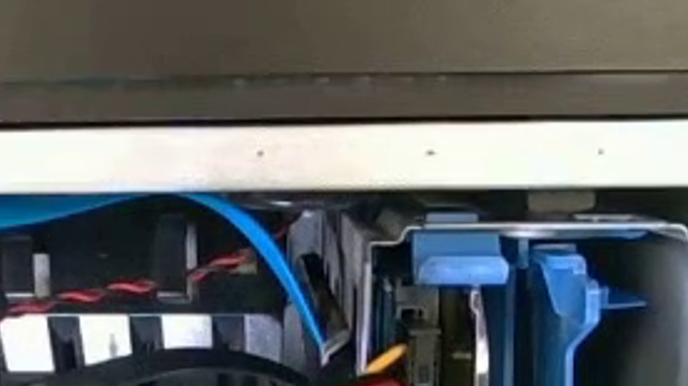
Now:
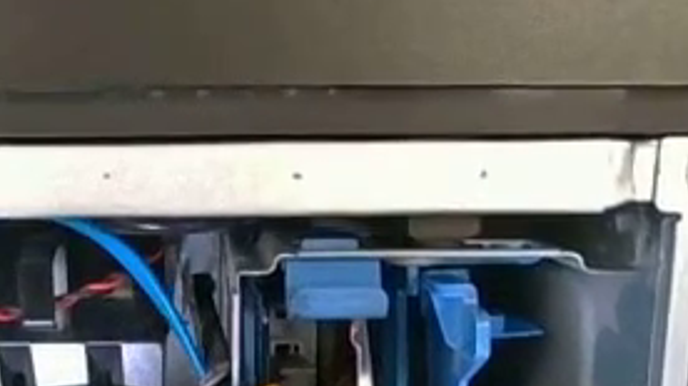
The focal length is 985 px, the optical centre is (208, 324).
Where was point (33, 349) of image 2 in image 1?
[163, 320]
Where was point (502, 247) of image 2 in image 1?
[610, 221]
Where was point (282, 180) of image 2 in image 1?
[412, 157]
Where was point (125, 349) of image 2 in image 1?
[248, 320]
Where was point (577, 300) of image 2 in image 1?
[678, 272]
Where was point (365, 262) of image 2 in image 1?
[485, 234]
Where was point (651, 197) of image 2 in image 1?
out of view
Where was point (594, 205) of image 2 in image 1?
out of view
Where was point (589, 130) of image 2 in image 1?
out of view
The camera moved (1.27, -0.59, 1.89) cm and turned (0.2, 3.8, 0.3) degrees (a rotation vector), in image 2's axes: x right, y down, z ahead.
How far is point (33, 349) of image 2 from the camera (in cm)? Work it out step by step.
Match in image 1: (163, 320)
Lens distortion: small
With the camera's turn undone = (163, 320) rotated by (-0.2, -3.8, -0.3) degrees = (97, 324)
Parallax in x = 97 - 33 = 64 px
Pixels from centre = 97 - 208 = -111 px
Depth = (focal length * move right - pixels from centre * move ahead) / parallax = (985 * 1.27 - (-111) * 1.89) / 64 = (1250.95 - (-209.79)) / 64 = 1460.74 / 64 = 22.8 cm
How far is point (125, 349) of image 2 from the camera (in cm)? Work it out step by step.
Match in image 1: (248, 320)
Lens distortion: small
With the camera's turn undone = (248, 320) rotated by (-0.2, -3.8, -0.3) degrees = (183, 323)
Parallax in x = 183 - 125 = 58 px
Pixels from centre = 183 - 208 = -25 px
Depth = (focal length * move right - pixels from centre * move ahead) / parallax = (985 * 1.27 - (-25) * 1.89) / 58 = (1250.95 - (-47.25)) / 58 = 1298.2 / 58 = 22.4 cm
